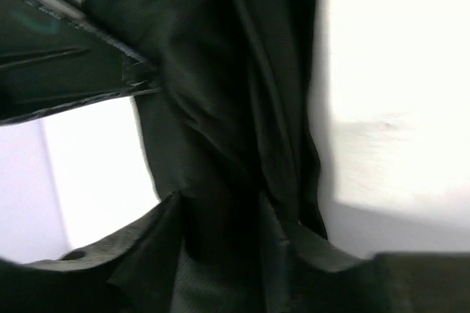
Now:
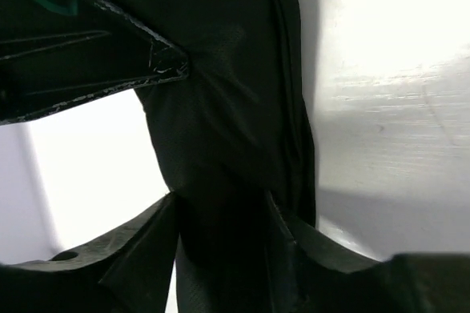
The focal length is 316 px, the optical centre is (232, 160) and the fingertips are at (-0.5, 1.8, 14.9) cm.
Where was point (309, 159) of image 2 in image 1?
[314, 162]
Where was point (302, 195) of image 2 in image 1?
[301, 198]
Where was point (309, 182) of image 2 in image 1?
[311, 186]
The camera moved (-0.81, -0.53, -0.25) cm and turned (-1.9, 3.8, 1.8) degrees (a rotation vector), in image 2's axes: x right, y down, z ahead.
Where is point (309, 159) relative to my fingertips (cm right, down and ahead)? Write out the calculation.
Match in image 1: (314, 162)
Lens distortion: small
Without the rotation = (314, 162) rotated by (1.9, -3.8, -1.8) degrees = (292, 149)
Shift in x = 292 − 309 = -17 px
Pixels from centre = 292 − 232 = 60 px
Depth = (focal length × move right − pixels from centre × move ahead) ÷ shift = (316 × (-0.81) − 60 × (-0.25)) ÷ (-17) = (-255.96 − (-15)) ÷ (-17) = -240.96 ÷ (-17) = 14.2 cm
Right of the camera = (x − centre x) × depth ÷ focal length = (309 − 232) × 14.2 ÷ 316 = 3.5 cm
Down from the camera = (y − centre y) × depth ÷ focal length = (159 − 160) × 14.2 ÷ 316 = 0.0 cm
From the fingertips = (right, down, depth) − fingertips = (3.5, 0.0, 14.2) − (-0.5, 1.8, 14.9) = (4.0, -1.8, -0.7) cm
Between the fingers? maybe
